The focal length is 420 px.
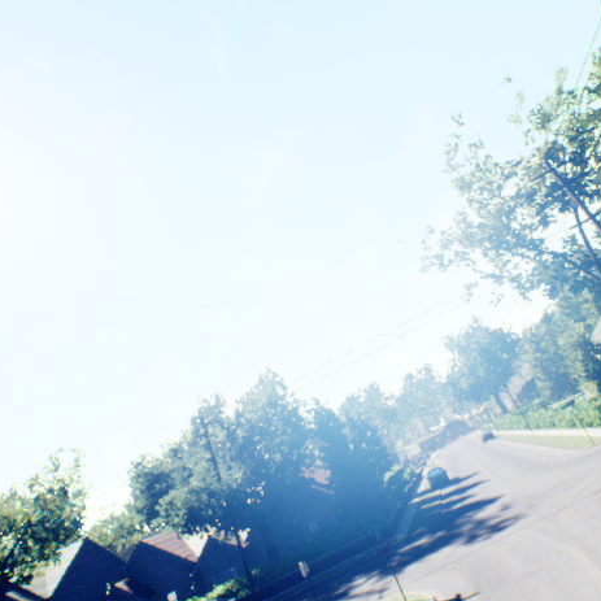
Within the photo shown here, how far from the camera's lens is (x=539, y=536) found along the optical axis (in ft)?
43.5

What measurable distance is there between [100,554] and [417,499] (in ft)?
123

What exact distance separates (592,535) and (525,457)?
21831mm

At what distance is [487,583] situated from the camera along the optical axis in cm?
1198

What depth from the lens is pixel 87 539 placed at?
165 ft

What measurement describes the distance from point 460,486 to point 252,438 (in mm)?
17614

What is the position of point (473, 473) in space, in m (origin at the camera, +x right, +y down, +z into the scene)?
(15.91, 15.74, 36.61)

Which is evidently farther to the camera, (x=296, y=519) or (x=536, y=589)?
(x=296, y=519)

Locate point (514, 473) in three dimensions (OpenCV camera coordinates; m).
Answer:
(14.37, 11.51, 26.44)

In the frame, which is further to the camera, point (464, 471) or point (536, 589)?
point (464, 471)

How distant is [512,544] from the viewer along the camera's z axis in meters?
13.9

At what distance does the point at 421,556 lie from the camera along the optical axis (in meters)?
18.6

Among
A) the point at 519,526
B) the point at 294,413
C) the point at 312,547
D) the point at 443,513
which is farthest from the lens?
the point at 294,413

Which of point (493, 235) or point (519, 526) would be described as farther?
point (493, 235)

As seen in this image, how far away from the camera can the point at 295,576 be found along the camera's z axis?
27761 millimetres

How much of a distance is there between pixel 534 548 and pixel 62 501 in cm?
4265

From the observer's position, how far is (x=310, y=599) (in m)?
21.7

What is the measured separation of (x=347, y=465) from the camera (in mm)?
30994

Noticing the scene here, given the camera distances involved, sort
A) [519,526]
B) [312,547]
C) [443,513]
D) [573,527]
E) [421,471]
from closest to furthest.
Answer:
[573,527] → [519,526] → [443,513] → [312,547] → [421,471]

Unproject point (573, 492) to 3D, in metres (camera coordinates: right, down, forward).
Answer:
(11.13, 7.82, 15.89)

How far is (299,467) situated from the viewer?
3038cm

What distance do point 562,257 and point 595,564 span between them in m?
27.4

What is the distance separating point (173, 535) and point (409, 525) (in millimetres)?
28046
